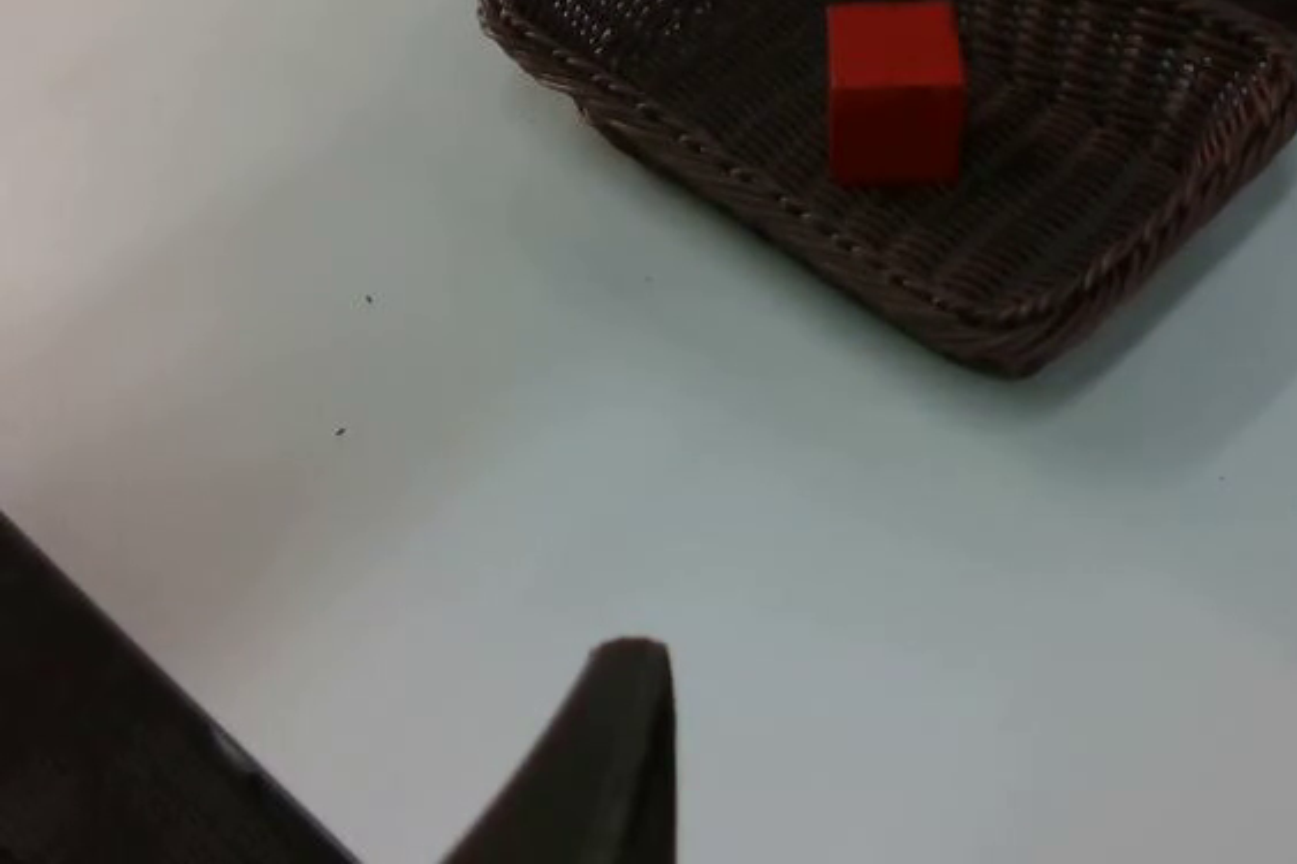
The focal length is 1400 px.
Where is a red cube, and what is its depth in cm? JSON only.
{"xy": [899, 86], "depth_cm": 51.2}
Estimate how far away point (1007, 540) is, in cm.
45.7
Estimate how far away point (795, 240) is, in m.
0.476
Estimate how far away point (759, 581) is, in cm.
45.1
